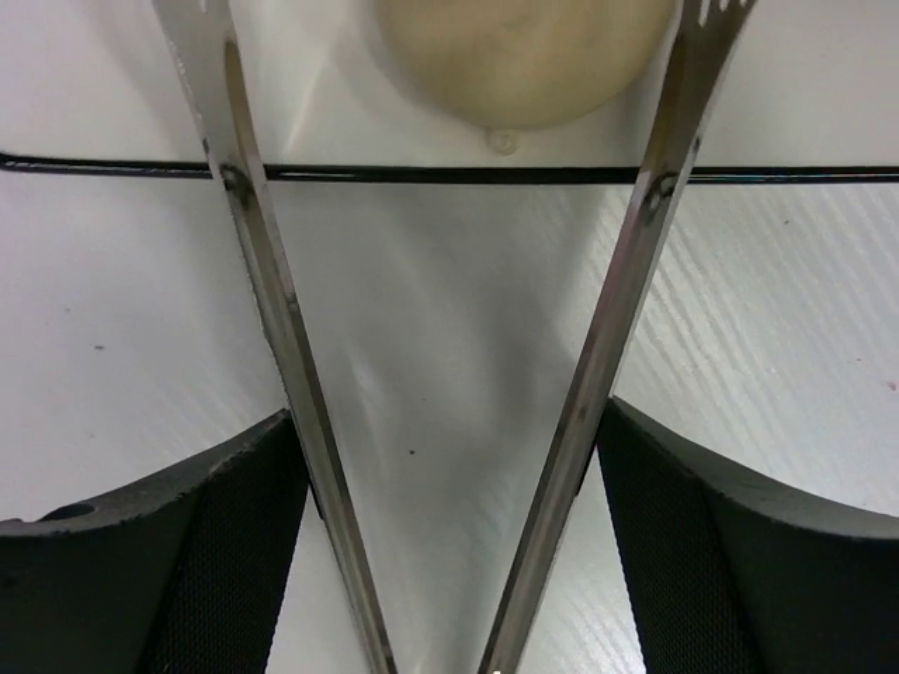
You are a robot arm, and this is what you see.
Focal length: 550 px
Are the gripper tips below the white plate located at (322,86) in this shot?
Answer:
yes
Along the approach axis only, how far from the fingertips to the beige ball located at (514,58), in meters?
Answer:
approx. 0.021 m
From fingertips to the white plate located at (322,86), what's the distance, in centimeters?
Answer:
approx. 8.6 cm
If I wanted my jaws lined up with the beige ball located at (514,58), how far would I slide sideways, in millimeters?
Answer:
12 mm to the right
